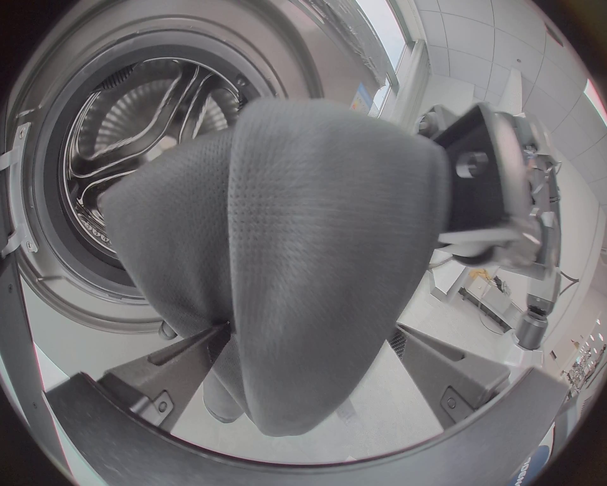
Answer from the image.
Question: Kindly provide the distance between the point at (328, 96) and the point at (197, 132). [mm]
Answer: About 331 millimetres.

Question: Which is farther from the spot the photo was taken from, the point at (447, 265) or the point at (308, 93)?
Answer: The point at (447, 265).

Question: please estimate depth for the point at (197, 132)
[mm]
Answer: About 316 millimetres.

